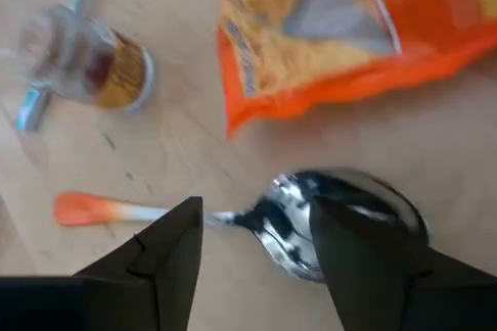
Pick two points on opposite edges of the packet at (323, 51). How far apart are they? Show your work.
Physical span ~ 8.7 cm
Opposite edges: (218, 51), (489, 51)
Apparent span = 489 - 218 = 271 px
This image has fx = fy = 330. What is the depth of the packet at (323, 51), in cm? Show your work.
Depth = focal length * physical span / apparent span = 330 * 8.7 / 271 = 10.6 cm
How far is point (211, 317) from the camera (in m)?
0.142
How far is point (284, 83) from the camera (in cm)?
11.8
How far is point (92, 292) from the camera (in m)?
0.037
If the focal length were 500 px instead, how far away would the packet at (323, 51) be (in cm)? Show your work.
Depth = focal length * physical span / apparent span = 500 * 8.7 / 271 = 16.1 cm
